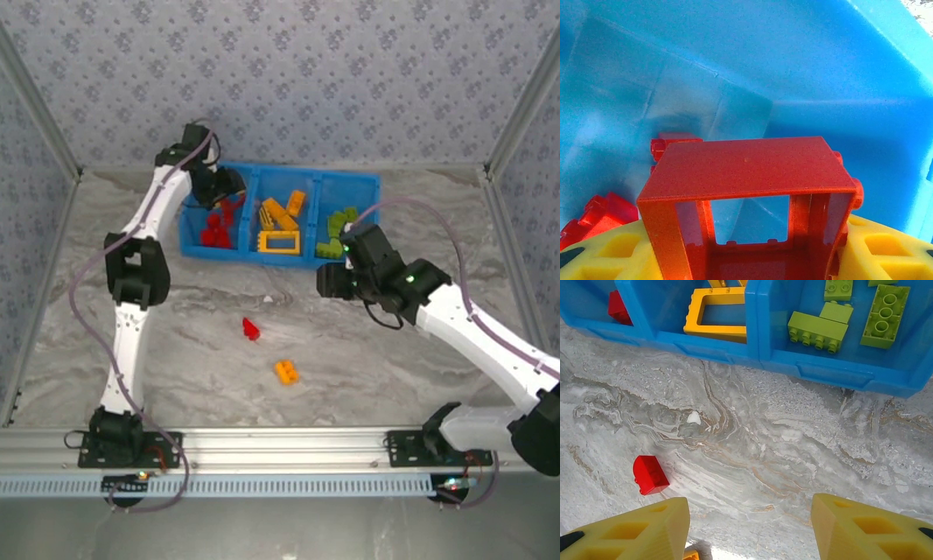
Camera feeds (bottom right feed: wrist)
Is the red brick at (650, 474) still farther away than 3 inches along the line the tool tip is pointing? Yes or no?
yes
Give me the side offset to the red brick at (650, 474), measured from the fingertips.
left by 4.8 inches
